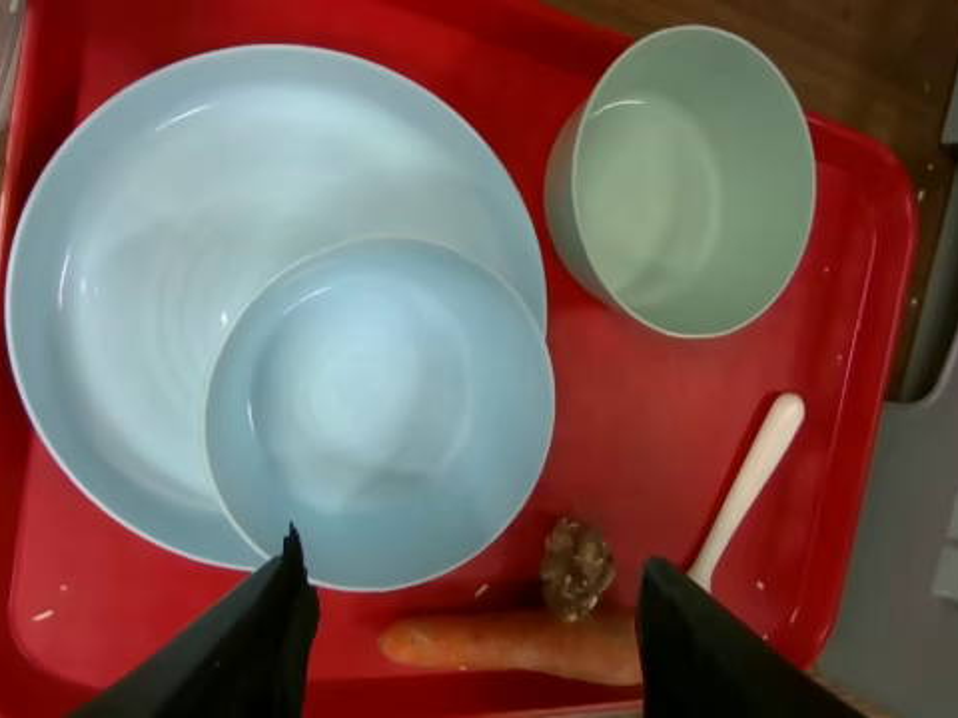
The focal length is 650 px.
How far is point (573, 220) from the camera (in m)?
0.25
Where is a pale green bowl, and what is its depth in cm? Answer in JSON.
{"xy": [685, 182], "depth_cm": 30.7}
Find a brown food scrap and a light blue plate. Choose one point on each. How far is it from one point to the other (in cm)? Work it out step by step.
Brown food scrap: pixel (579, 569), depth ≈ 28.8 cm
Light blue plate: pixel (136, 260), depth ≈ 22.3 cm
Offset in the image plane ≈ 20.8 cm
Depth offset = 28.8 − 22.3 = 6.5 cm
Total distance = √(offset in the image plane² + depth offset²) = √(20.8² + 6.5²) = 21.8 cm
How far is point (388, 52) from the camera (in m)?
0.25
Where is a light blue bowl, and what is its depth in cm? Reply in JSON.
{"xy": [380, 409], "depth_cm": 26.2}
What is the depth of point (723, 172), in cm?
30.5
